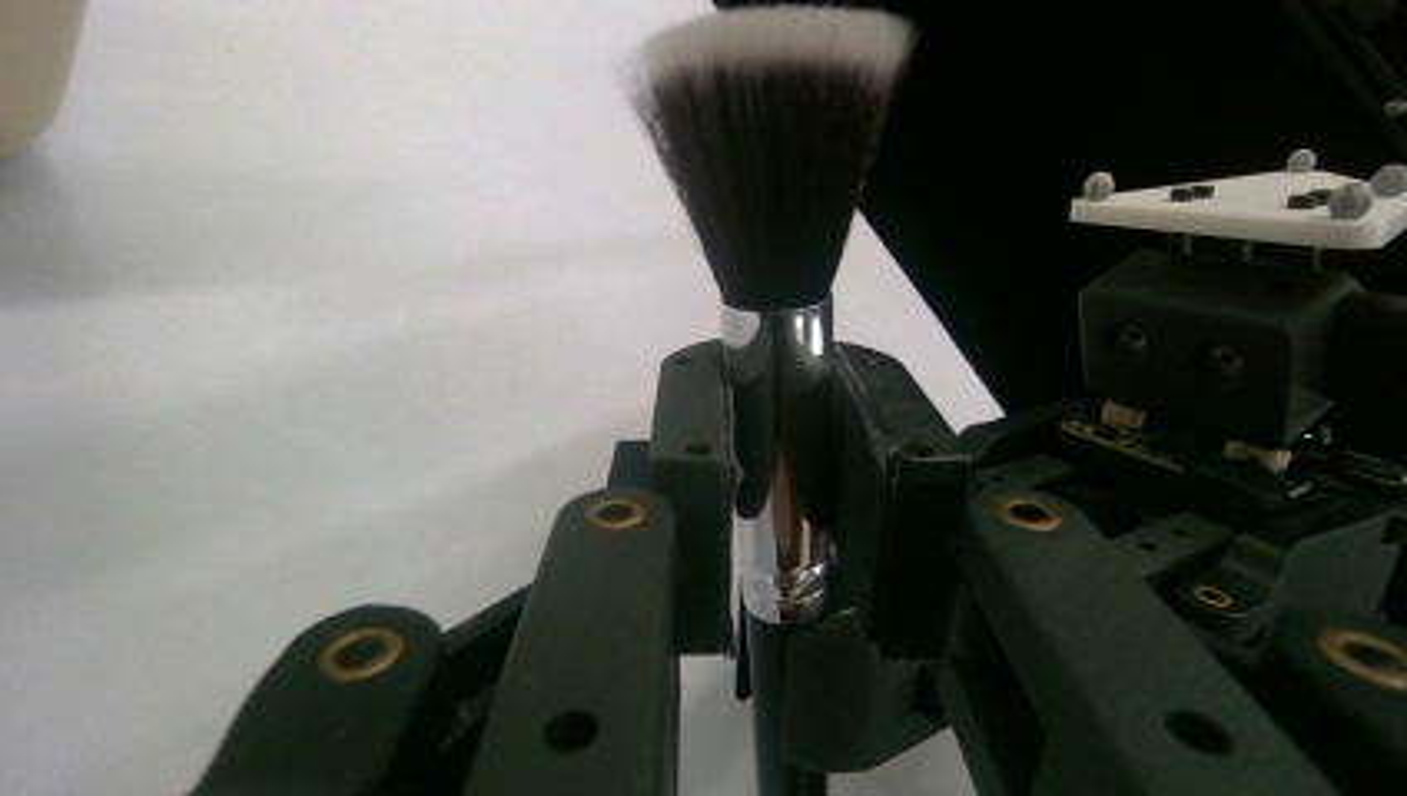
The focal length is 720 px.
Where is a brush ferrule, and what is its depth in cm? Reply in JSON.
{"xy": [778, 343], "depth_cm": 9.3}
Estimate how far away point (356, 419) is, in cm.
16.9
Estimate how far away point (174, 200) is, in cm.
16.5
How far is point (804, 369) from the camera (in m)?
0.094
